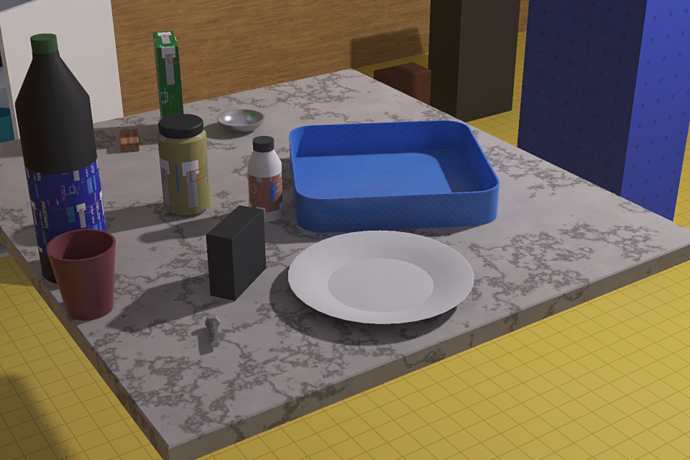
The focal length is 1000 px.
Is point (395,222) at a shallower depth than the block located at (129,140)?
Yes
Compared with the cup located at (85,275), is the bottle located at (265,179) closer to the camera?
No
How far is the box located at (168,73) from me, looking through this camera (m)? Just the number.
1.64
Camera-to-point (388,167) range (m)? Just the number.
1.60
